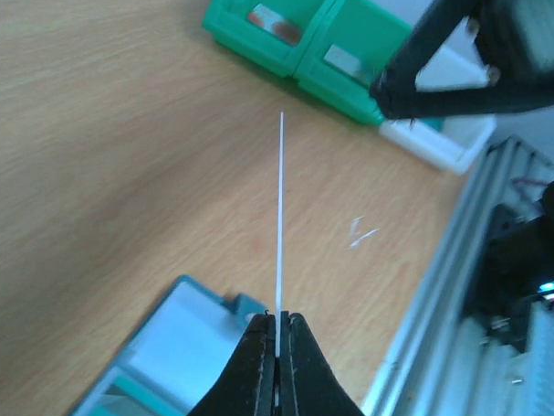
Question: What is the depth value of the surface at 339,276? Use inches. Roughly is fine. Return JSON.
Answer: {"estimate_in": 13}

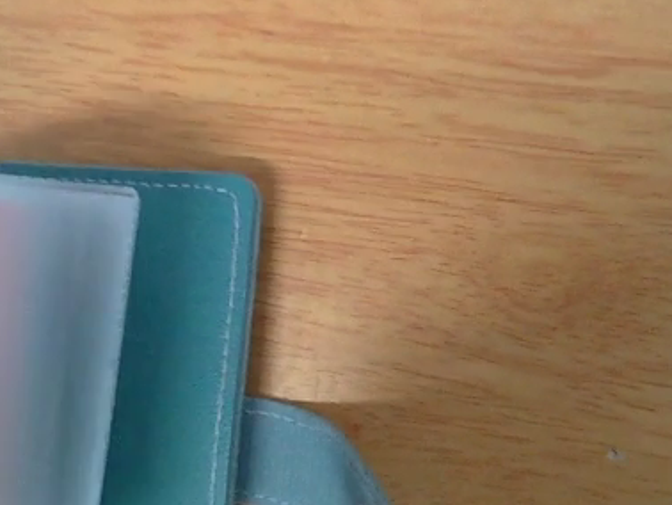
Question: What is the depth value of the surface at 253,230? Use inches. Roughly is fine. Return JSON.
Answer: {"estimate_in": 5}

